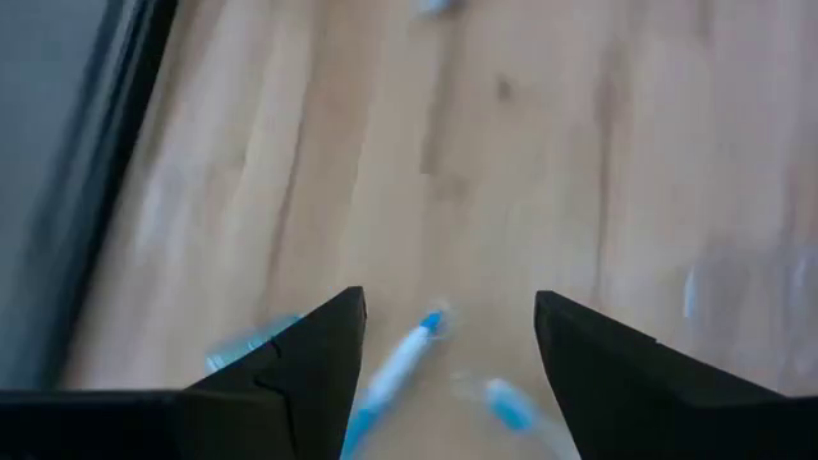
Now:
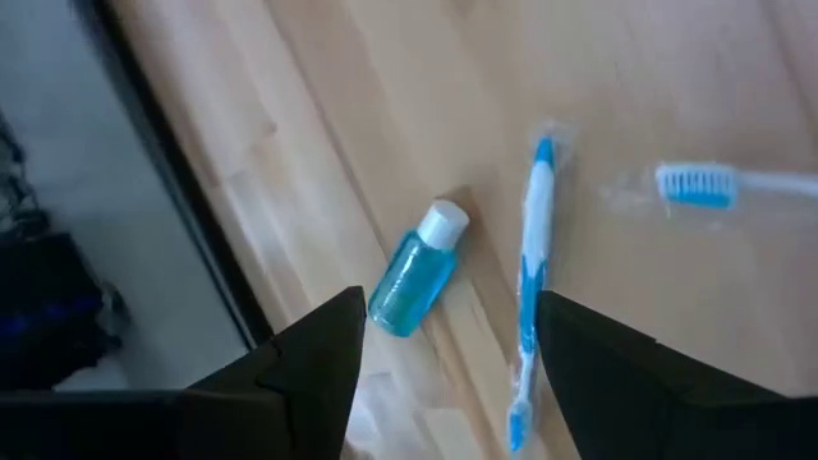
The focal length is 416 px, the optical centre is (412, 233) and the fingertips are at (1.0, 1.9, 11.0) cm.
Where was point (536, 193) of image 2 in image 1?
[408, 348]
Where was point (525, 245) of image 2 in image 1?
[379, 383]
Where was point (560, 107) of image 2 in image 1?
[456, 299]
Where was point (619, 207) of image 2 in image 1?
[457, 392]
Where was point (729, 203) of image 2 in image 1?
[520, 428]
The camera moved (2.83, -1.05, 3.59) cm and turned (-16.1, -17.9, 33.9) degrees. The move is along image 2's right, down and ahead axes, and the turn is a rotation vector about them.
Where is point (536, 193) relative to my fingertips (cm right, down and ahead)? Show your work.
Same point in image 1: (408, 348)
Lens distortion: small
With the camera's turn undone = (408, 348) rotated by (16.1, 17.9, -33.9) degrees = (567, 181)
Parallax in x = 567 - 536 = 31 px
Pixels from centre = 567 - 412 = 155 px
Depth = (focal length × move right - pixels from centre × move ahead) / parallax = (416 × 2.83 - 155 × 3.59) / 31 = (1177.28 - 556.45) / 31 = 620.83 / 31 = 20.0 cm
Right of the camera = (x - centre x) × depth / focal length = (536 - 412) × 20.0 / 416 = 6.0 cm
Down from the camera = (y - centre y) × depth / focal length = (193 - 233) × 20.0 / 416 = -1.9 cm
Offset = (right, down, depth) - fingertips = (6.0, -1.9, 20.0) - (1.0, 1.9, 11.0) = (5.0, -3.8, 9.0) cm
Between the fingers? no
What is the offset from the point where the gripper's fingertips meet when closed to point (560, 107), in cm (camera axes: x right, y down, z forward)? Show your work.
Same point in image 1: (456, 299)
Lens distortion: small
With the camera's turn undone = (456, 299) rotated by (16.1, 17.9, -33.9) degrees = (588, 108)
Parallax in x = 588 - 560 = 28 px
Pixels from centre = 588 - 412 = 176 px
Depth = (focal length × move right - pixels from centre × move ahead) / parallax = (416 × 2.83 - 176 × 3.59) / 28 = (1177.28 - 631.84) / 28 = 545.44 / 28 = 19.5 cm
Right of the camera = (x - centre x) × depth / focal length = (560 - 412) × 19.5 / 416 = 6.9 cm
Down from the camera = (y - centre y) × depth / focal length = (107 - 233) × 19.5 / 416 = -5.9 cm
Offset = (right, down, depth) - fingertips = (6.9, -5.9, 19.5) - (1.0, 1.9, 11.0) = (5.9, -7.8, 8.5) cm
Between the fingers? no
